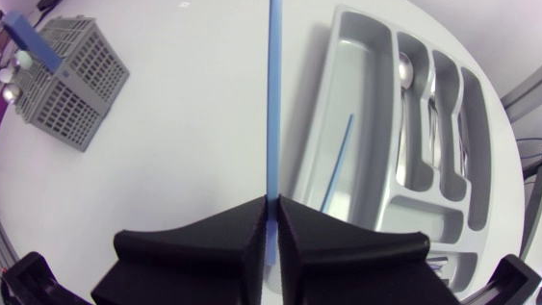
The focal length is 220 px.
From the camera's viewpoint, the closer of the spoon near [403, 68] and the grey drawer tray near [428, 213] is the grey drawer tray.
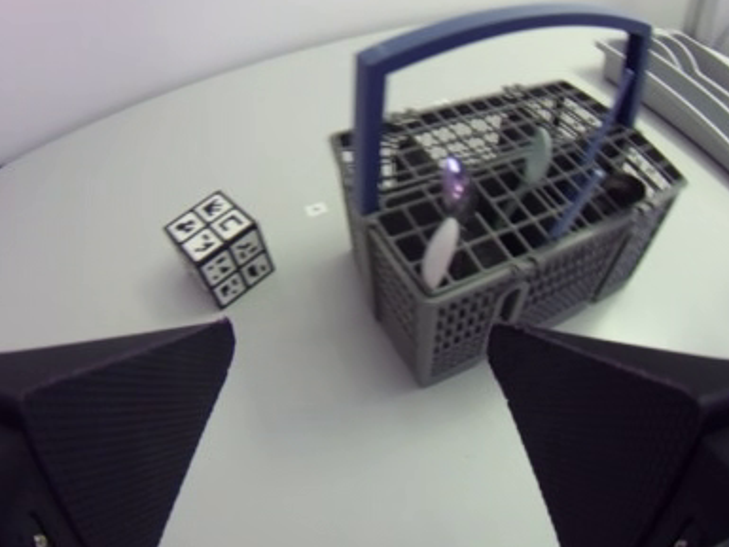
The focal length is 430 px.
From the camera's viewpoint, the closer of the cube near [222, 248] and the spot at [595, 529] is the spot at [595, 529].
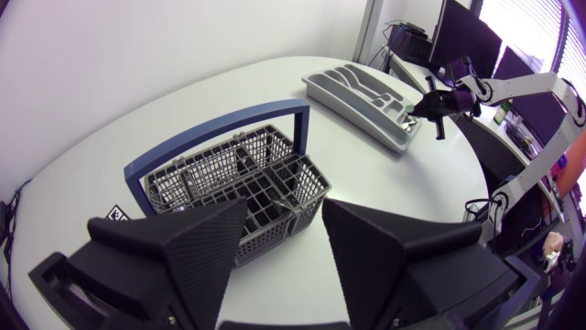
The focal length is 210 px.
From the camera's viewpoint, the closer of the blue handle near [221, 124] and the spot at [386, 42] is the blue handle near [221, 124].
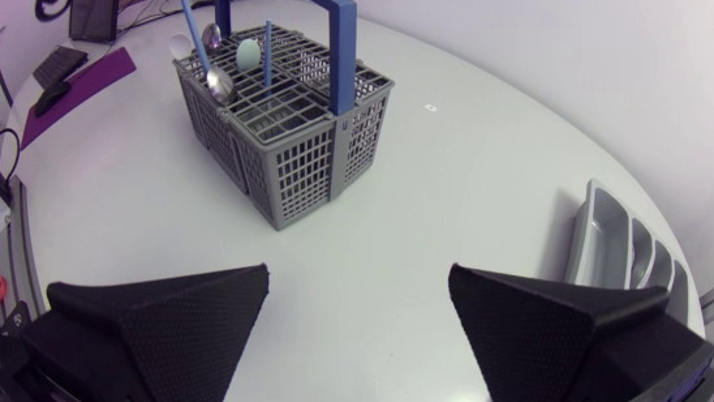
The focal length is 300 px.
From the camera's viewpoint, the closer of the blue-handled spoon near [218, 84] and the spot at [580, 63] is the blue-handled spoon near [218, 84].
